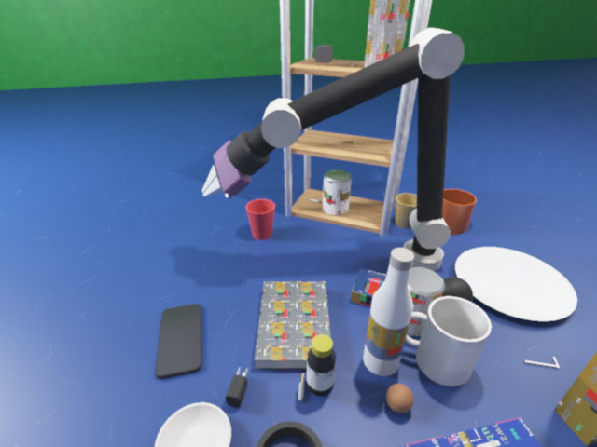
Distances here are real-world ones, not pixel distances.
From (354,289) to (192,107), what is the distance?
1645mm

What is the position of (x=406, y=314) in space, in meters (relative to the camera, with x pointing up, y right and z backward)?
(-0.131, 0.155, -0.504)

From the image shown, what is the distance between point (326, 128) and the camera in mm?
1660

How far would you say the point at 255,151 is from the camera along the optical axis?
0.638 metres

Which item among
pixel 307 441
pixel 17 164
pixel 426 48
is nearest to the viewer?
pixel 307 441

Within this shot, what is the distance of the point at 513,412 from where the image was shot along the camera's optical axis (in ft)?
1.729

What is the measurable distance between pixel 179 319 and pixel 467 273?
0.614 metres

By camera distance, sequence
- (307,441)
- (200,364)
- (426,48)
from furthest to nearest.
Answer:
1. (200,364)
2. (426,48)
3. (307,441)

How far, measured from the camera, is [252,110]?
1.918 metres

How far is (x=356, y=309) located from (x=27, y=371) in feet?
1.922

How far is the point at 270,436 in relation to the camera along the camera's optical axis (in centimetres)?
47.7

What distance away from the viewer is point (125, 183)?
3.835 feet

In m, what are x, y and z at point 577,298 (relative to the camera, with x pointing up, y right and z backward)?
(-0.155, 0.578, -0.724)

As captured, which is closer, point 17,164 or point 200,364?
point 200,364

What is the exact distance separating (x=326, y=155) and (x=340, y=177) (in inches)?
3.52

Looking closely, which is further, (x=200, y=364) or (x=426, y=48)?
(x=200, y=364)

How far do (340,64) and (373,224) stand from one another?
406 millimetres

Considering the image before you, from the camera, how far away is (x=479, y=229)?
938mm

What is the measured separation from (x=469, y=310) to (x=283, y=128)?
0.430 metres

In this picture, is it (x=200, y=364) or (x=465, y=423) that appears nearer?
(x=465, y=423)

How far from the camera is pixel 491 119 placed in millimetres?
1768

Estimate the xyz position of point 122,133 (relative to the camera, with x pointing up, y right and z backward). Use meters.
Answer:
(0.410, -0.801, -1.596)

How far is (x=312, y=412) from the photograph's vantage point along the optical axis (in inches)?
20.77
